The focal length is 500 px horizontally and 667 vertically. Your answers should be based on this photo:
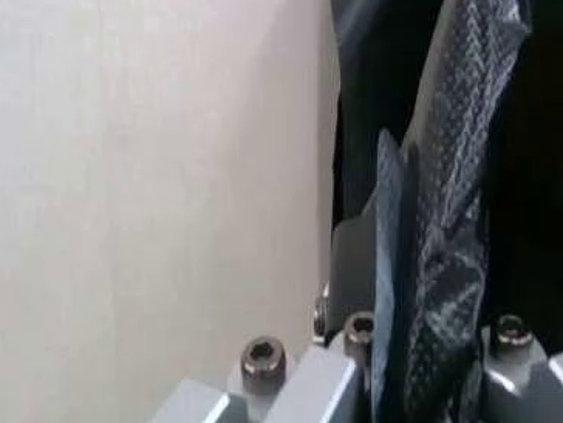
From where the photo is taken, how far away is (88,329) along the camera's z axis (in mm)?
430

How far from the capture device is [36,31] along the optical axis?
0.362 m

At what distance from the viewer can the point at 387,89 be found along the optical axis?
301 millimetres

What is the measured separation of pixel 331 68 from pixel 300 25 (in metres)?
0.033

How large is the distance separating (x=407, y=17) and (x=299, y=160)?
0.131m

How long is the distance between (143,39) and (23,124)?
9.4cm

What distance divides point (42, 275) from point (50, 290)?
11mm

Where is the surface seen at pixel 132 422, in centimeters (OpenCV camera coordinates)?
(-12.5, 13.6, 45.8)

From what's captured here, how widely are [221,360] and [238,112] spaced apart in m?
0.164

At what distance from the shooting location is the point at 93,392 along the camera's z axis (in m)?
0.448

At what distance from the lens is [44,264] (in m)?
0.412

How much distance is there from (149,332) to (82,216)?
88 mm

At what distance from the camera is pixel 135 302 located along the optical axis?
425 mm

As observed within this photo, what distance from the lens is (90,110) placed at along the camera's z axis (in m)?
0.379

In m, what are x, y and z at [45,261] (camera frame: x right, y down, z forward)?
(-0.174, 0.028, 0.411)

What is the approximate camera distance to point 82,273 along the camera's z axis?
416mm

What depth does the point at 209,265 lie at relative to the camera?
419 millimetres

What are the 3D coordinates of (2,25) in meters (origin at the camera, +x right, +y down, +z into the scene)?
(-0.179, -0.091, 0.361)
